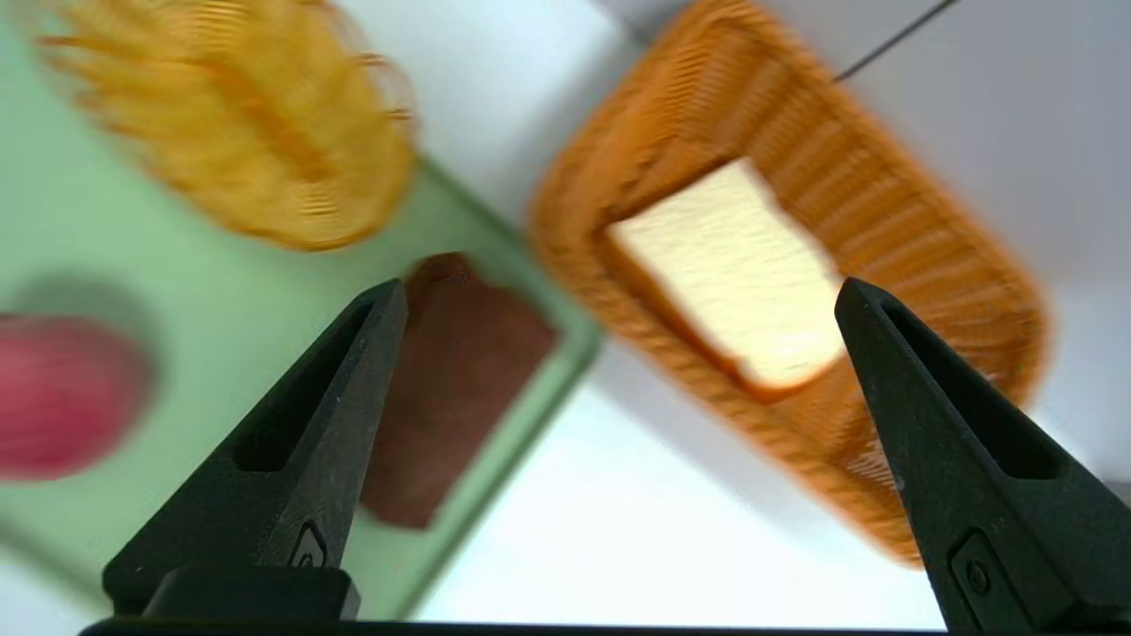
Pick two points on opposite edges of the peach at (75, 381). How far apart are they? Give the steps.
Physical size ~ 6.2 cm
Edge pixels: (75, 318), (75, 472)
Size in the image = 472 - 318 = 154 px
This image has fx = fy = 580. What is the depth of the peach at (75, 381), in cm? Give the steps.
Depth = focal length * physical size / size in the image = 580 * 6.2 / 154 = 23.4 cm
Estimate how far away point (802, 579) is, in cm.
37.2
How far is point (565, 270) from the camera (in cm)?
27.0
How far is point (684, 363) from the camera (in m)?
0.275
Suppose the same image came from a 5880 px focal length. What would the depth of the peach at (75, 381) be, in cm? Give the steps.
Depth = focal length * physical size / size in the image = 5880 * 6.2 / 154 = 236.7 cm
